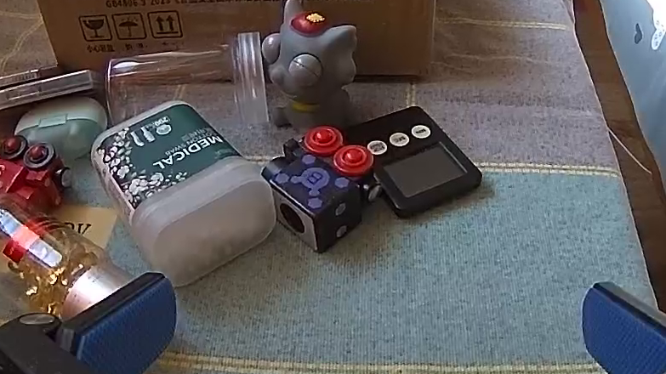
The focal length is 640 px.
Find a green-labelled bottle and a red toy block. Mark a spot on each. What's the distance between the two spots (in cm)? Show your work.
Green-labelled bottle: pixel (185, 186), depth ≈ 27.8 cm
Red toy block: pixel (14, 178), depth ≈ 29.8 cm
Offset in the image plane ≈ 10.6 cm
Depth offset = 29.8 − 27.8 = 2.0 cm
Total distance = √(offset in the image plane² + depth offset²) = √(10.6² + 2.0²) = 10.8 cm
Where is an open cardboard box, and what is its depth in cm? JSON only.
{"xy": [240, 13], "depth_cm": 37.1}
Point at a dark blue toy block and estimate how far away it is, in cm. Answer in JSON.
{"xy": [322, 192], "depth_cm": 29.9}
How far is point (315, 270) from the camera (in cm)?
29.9
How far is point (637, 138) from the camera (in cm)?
113.5
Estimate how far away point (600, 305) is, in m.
0.124
